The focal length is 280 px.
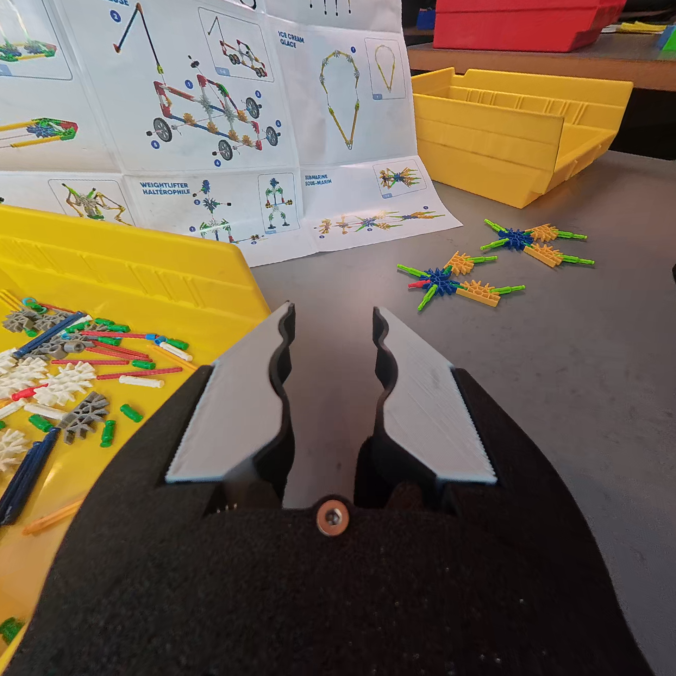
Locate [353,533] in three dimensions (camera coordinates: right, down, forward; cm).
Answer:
(0.3, 3.5, 5.0)

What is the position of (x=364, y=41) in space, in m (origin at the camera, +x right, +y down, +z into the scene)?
(0.033, -0.368, 0.352)

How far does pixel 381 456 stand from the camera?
0.074m

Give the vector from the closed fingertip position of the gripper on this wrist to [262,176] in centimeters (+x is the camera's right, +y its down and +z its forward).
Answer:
(-9.3, -18.5, 19.7)

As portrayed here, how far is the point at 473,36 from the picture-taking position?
557 millimetres

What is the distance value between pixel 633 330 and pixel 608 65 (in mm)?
496

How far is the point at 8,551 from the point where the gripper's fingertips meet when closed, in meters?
0.218

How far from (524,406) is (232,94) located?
39.7 cm

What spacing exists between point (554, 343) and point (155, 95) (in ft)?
1.357

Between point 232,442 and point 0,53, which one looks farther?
point 0,53

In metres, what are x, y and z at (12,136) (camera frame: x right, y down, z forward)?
(-0.269, -0.166, 0.235)

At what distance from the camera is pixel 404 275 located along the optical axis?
29.9 cm

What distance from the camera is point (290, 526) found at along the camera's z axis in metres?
0.051

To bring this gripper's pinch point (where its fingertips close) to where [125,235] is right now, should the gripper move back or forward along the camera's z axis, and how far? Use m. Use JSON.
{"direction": "forward", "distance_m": 0.026}

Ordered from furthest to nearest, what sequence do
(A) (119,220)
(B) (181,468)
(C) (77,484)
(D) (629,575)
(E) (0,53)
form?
(A) (119,220)
(E) (0,53)
(C) (77,484)
(D) (629,575)
(B) (181,468)

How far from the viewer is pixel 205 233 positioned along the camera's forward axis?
35.9 cm

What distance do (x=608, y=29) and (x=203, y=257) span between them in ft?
3.885

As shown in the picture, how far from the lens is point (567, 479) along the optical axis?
6.57 inches

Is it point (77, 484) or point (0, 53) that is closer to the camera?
point (77, 484)

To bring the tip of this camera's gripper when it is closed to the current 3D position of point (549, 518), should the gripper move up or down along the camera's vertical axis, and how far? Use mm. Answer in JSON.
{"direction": "down", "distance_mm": 50}

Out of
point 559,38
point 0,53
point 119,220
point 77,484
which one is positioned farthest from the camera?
point 559,38

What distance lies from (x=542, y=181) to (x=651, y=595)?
1.247 ft

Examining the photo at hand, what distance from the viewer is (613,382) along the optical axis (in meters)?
0.206

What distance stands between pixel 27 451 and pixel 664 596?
36.1cm

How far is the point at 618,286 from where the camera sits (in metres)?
0.273

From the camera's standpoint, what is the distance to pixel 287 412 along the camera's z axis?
78 millimetres

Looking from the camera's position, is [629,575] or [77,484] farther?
[77,484]
